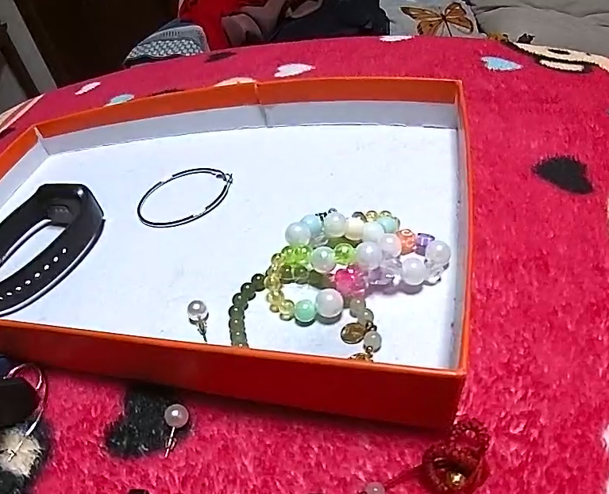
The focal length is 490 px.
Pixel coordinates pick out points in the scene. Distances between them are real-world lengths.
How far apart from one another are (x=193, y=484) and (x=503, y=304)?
0.413 feet

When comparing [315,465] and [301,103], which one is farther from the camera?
[301,103]

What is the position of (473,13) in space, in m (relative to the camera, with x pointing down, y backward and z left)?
(-0.824, -1.463, -0.588)

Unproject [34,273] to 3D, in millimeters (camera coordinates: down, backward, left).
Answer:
(7, -204, 125)

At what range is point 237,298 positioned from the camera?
0.181 metres

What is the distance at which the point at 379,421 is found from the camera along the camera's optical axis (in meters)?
0.140

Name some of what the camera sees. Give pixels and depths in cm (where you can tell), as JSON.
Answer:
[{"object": "hoops", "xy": [42, 385]}, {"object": "red charm", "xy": [456, 458], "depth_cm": 11.7}, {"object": "loose pearl pin", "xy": [175, 419], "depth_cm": 14.6}]

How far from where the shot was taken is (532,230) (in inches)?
7.85

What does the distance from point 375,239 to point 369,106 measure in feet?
0.370

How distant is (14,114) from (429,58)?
0.495 metres

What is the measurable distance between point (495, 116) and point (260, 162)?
0.475 feet

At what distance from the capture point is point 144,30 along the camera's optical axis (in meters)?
2.162

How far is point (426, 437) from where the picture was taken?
0.439 feet

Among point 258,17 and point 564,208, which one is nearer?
point 564,208

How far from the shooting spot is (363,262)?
17.0cm

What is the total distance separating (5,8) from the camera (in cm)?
199.6

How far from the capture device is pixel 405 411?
0.128m

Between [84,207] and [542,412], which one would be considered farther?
[84,207]
